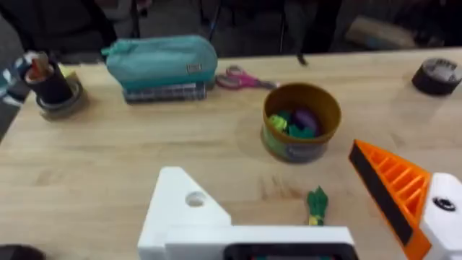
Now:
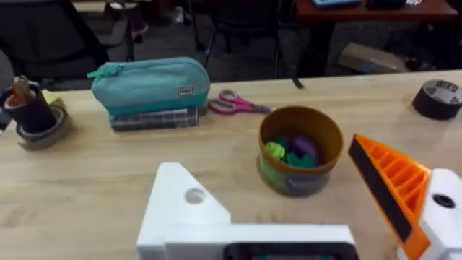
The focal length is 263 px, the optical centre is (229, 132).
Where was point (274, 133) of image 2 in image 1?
[277, 107]
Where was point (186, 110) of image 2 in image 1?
[195, 85]
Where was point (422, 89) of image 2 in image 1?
[422, 67]
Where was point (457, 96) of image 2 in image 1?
[455, 74]
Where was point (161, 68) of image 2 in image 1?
[171, 43]
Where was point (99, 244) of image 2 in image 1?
[120, 202]
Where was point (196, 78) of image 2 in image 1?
[205, 55]
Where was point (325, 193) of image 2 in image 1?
[322, 162]
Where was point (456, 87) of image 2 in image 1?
[455, 66]
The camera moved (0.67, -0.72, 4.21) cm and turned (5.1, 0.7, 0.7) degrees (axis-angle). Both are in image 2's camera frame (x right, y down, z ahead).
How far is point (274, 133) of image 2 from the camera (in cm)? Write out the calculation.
Same point in image 1: (277, 107)
Lens distortion: small
With the camera's turn undone = (277, 107) rotated by (-5.1, -0.7, -0.7) degrees = (273, 130)
Parallax in y = 130 - 133 = -3 px, too small to triangulate
Estimated depth ~ 50.9 cm
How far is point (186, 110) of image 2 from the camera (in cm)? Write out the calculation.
Same point in image 1: (195, 85)
Lens distortion: small
With the camera's turn undone = (195, 85) rotated by (-5.1, -0.7, -0.7) degrees = (192, 109)
Parallax in x = 192 - 186 = 6 px, too small to triangulate
Estimated depth ~ 61.7 cm
